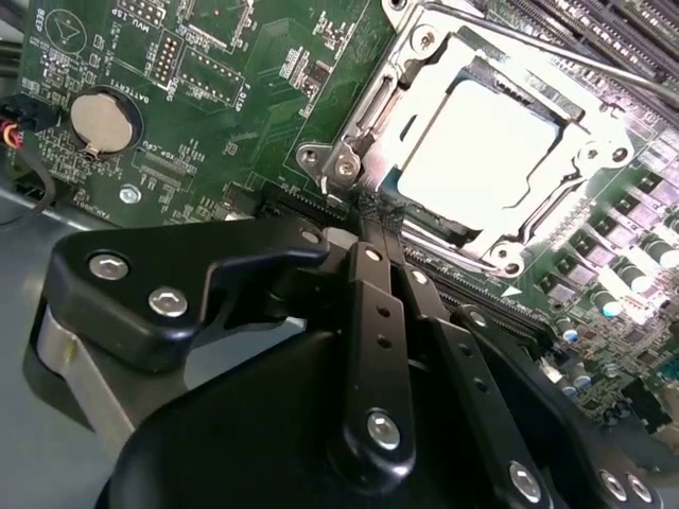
Operator: How long would a straight line from point column 163, row 173 to point column 263, row 314 be in cm? Tell me briefly.
Robot: Just about 7.9 cm.
Operator: Report the depth value at point column 163, row 173. Measure in cm. Tell me briefly.
Robot: It's roughly 15.4 cm from the lens.
Operator: So is point column 336, row 476 further from the camera than 4 cm, would you say? Return a boolean.
Robot: True
Operator: For this image, determine the depth of point column 263, row 314. Measure in cm. Tell me briefly.
Robot: Maybe 10.7 cm.
Operator: camera to point column 613, row 471 distance pls
Measure in cm. Tell me briefly.
Robot: Looks like 8.0 cm.
Operator: From this vantage point, how far off is point column 613, row 283 in cm? Tell me briefly.
Robot: Looks like 17.5 cm.
Operator: How far is point column 613, row 283 away from point column 509, row 364 in cm? Tell me briefly.
Robot: approx 10.6 cm
Operator: Calculate the distance from point column 228, row 128 to point column 613, row 471. Measure in cm. Tell me briefly.
Robot: Approximately 14.0 cm.
